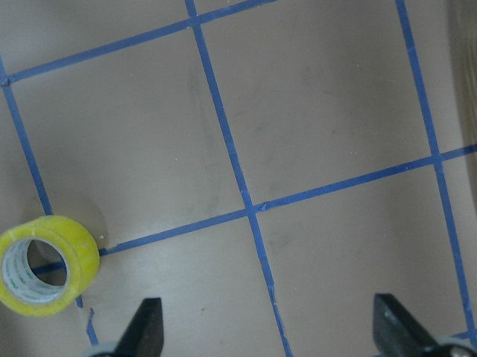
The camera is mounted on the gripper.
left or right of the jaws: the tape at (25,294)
left
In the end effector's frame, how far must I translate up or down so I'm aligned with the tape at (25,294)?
down by 4.2 in
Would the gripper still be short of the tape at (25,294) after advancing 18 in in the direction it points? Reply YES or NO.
NO
